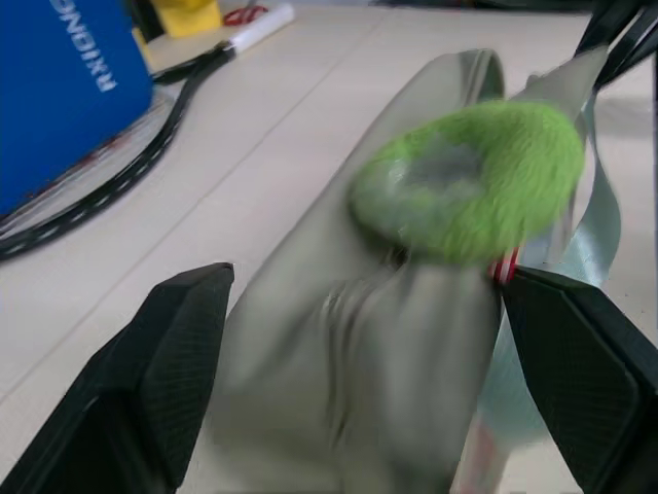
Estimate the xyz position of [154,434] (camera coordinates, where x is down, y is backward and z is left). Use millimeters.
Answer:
(28, -61, 26)

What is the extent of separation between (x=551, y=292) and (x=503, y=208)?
2.4 centimetres

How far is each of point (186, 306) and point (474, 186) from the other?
0.236ft

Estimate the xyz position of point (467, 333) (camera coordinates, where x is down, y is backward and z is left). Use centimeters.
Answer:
(1.9, -9.0, -3.1)

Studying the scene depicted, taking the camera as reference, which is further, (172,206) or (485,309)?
(172,206)

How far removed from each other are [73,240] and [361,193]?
35.1 centimetres

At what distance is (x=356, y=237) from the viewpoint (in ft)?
0.390

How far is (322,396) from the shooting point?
0.092 meters

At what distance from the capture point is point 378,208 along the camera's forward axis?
11.0cm

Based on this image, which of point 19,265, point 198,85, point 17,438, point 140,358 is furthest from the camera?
point 198,85

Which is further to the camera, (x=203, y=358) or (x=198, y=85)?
(x=198, y=85)

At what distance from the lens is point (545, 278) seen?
0.081 meters

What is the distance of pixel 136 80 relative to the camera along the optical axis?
0.462 metres

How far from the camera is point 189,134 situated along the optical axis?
47.0 centimetres

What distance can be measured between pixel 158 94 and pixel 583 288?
0.558 meters

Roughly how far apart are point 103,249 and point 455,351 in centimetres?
35.1

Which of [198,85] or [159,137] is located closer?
[159,137]

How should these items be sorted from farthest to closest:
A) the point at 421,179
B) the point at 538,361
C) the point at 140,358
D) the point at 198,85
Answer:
the point at 198,85 > the point at 421,179 > the point at 538,361 > the point at 140,358

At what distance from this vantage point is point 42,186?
0.400 meters

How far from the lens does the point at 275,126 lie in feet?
1.512

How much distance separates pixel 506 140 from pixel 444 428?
0.072 meters

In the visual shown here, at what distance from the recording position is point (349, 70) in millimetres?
539

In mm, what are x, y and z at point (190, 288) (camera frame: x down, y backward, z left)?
(8, -76, 26)
